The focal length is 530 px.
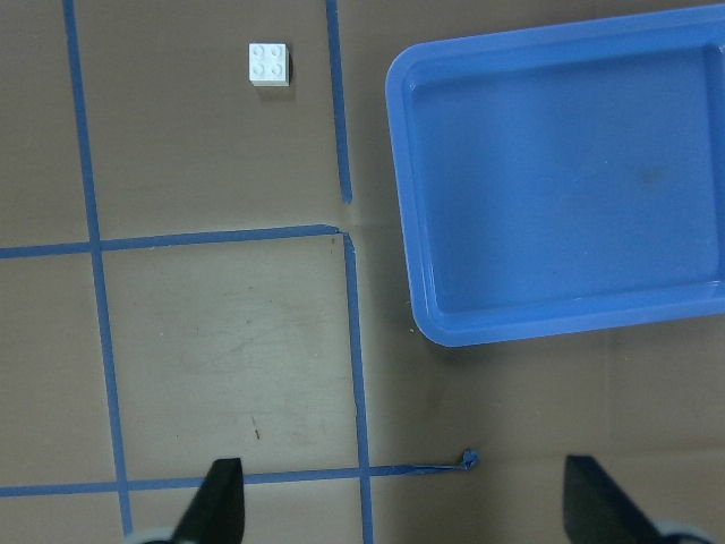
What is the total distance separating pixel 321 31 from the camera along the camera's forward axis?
480 mm

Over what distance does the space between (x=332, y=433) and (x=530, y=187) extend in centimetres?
30.2

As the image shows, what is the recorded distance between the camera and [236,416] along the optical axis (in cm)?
51.4

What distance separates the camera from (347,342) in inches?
19.92

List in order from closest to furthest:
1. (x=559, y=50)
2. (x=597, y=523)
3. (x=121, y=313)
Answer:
1. (x=597, y=523)
2. (x=559, y=50)
3. (x=121, y=313)

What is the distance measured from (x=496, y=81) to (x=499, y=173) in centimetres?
8.4

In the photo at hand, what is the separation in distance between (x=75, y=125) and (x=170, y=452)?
0.33 metres

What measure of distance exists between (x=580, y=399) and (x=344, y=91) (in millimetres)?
369

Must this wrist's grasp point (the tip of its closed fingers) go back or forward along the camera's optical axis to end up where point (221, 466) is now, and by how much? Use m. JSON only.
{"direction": "back", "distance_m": 0.023}

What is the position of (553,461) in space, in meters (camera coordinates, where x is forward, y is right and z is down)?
(0.514, 0.184, 0.184)

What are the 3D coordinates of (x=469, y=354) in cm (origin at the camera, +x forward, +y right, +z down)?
(50.5, 10.0, 7.7)

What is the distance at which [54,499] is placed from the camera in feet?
1.72

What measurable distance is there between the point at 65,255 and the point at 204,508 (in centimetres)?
46.4

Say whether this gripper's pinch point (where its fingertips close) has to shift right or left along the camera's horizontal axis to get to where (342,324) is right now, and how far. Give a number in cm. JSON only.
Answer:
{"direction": "left", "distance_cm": 3.4}

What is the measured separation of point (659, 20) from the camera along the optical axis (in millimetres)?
443

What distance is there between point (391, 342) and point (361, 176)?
0.16 meters

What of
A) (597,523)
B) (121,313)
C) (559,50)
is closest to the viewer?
(597,523)

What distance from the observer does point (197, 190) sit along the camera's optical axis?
495 mm

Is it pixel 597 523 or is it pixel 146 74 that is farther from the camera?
pixel 146 74

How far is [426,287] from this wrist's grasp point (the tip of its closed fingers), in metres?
0.33

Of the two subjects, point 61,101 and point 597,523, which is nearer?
point 597,523

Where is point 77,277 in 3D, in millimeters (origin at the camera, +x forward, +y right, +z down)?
(503, -276, 3)

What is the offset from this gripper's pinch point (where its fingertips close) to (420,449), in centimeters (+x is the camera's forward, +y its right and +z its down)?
(35.4, 4.2, 11.4)

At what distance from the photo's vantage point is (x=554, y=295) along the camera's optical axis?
0.50m

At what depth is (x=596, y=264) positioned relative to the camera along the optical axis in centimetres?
49.5

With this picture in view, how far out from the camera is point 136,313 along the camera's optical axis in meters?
0.51
